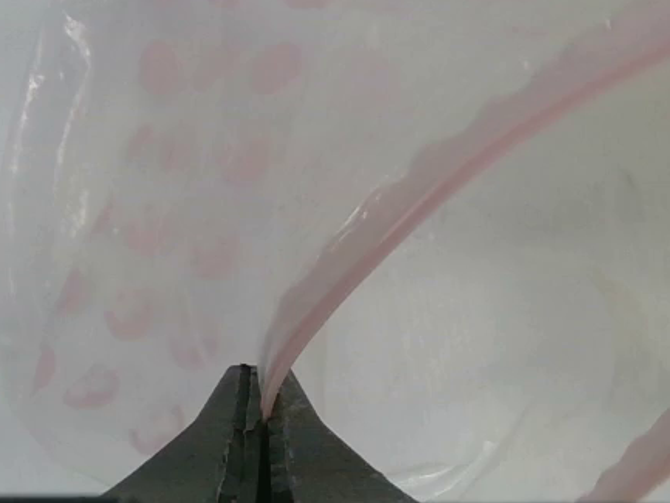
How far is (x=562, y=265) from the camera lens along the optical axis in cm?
35.2

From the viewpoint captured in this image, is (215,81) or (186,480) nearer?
(186,480)

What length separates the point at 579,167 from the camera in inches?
14.12

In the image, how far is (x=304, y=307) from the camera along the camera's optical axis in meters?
0.350

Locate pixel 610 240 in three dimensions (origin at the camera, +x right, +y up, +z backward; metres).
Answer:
(0.138, 0.005, -0.353)

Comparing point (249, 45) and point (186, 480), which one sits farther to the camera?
point (249, 45)

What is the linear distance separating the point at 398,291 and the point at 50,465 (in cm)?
21.0

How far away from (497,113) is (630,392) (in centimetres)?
15.6

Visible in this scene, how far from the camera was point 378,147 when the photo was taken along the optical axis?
0.364m

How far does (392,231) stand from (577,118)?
111 millimetres

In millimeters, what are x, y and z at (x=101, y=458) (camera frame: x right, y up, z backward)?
(-126, -112, -347)

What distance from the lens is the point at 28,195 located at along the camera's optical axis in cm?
36.8

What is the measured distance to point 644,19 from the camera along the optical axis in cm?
36.9

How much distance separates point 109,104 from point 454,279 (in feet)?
0.695

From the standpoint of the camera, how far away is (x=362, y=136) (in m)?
0.365

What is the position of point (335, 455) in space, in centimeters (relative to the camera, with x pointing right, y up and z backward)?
(0.0, -2.9, -9.4)

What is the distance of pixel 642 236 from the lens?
1.157 ft

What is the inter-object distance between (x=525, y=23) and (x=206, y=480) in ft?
1.129

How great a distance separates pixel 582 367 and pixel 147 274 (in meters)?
0.231

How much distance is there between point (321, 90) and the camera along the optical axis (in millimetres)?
368

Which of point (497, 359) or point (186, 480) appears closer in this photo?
point (186, 480)
